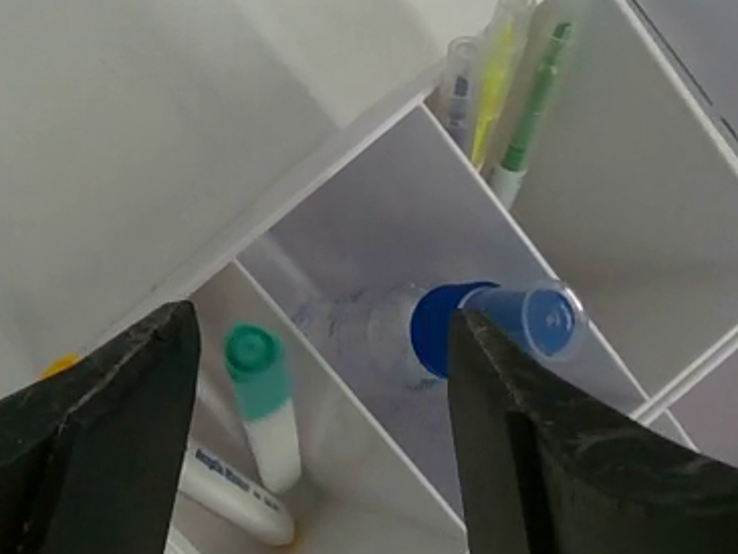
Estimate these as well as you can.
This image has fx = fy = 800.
Prompt: How far should the hand move laterally to line up with the white organizer tray at pixel (666, 178)?
A. 8.8 centimeters right
B. 8.8 centimeters left
Response: A.

Prompt: Depth estimate for the white organizer tray at pixel (666, 178), please.
A. 20.5 centimeters
B. 10.7 centimeters
Response: A.

